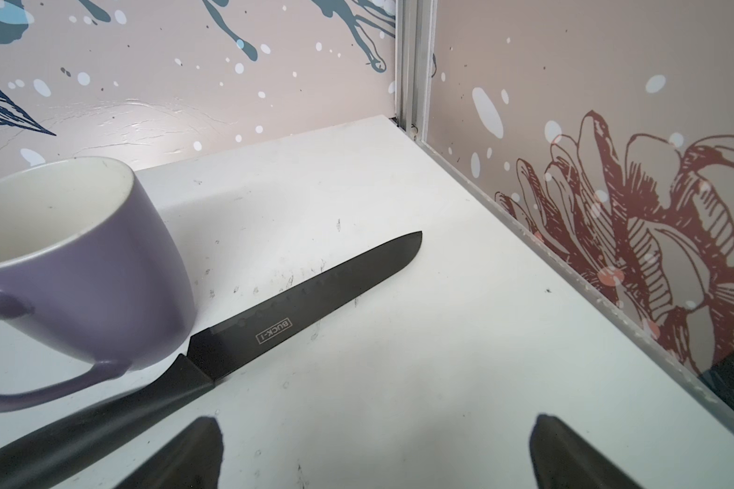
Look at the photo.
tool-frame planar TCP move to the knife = 178mm to the left, 74mm down
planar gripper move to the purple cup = 140mm to the left, 28mm up
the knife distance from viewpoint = 160mm
